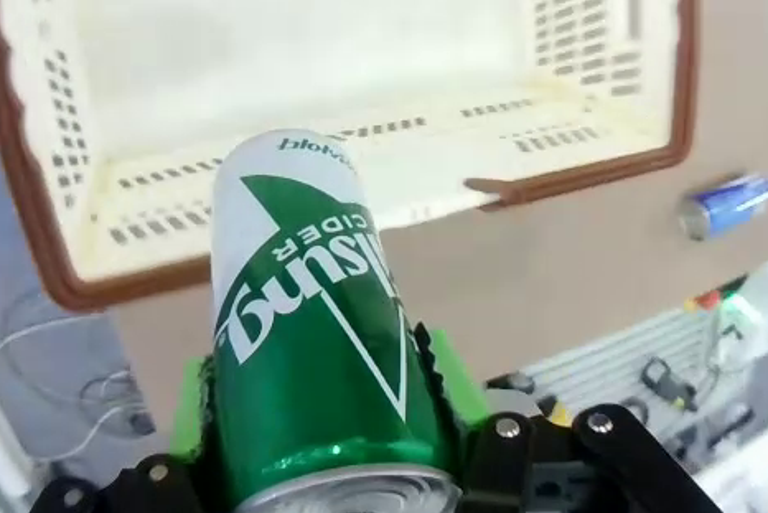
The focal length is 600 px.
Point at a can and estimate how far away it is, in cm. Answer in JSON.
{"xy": [335, 446], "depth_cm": 10.5}
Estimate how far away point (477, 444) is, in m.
0.103
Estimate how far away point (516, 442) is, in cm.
10.1
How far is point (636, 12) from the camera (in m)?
0.349
